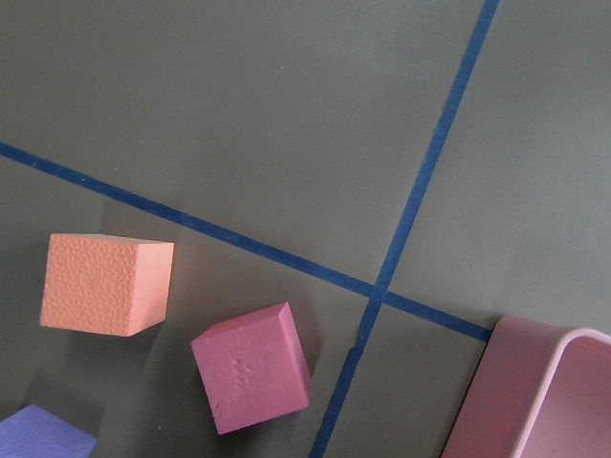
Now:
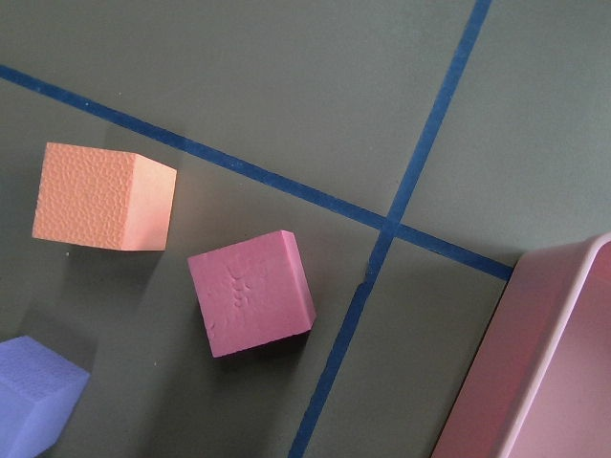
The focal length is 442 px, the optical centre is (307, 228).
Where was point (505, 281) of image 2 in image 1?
[484, 343]
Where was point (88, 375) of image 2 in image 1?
[95, 440]
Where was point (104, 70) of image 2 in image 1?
[100, 146]
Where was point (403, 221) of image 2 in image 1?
[389, 288]
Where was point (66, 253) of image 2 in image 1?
hidden
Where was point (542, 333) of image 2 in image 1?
[517, 414]
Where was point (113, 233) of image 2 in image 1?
[119, 321]
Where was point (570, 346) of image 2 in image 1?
[544, 401]
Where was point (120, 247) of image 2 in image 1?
[127, 333]
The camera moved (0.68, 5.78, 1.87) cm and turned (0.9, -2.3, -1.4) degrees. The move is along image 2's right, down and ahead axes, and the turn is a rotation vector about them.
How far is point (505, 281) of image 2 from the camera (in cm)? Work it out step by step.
Same point in image 1: (484, 343)
Lens distortion: small
With the camera's turn undone = (484, 343) rotated by (-0.9, 2.3, 1.4) degrees = (503, 357)
Disparity in y = 357 − 281 = 76 px
Pixels from centre = 357 − 228 = 129 px
Depth = (focal length × move down − pixels from centre × move ahead) ÷ disparity = (442 × 5.78 − 129 × 1.87) ÷ 76 = (2554.76 − 241.23) ÷ 76 = 2313.53 ÷ 76 = 30.4 cm
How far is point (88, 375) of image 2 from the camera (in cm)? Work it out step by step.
Same point in image 1: (95, 440)
Lens distortion: small
With the camera's turn undone = (95, 440) rotated by (-0.9, 2.3, 1.4) degrees = (110, 440)
Disparity in y = 440 − 375 = 65 px
Pixels from centre = 440 − 228 = 212 px
Depth = (focal length × move down − pixels from centre × move ahead) ÷ disparity = (442 × 5.78 − 212 × 1.87) ÷ 65 = (2554.76 − 396.44) ÷ 65 = 2158.32 ÷ 65 = 33.2 cm
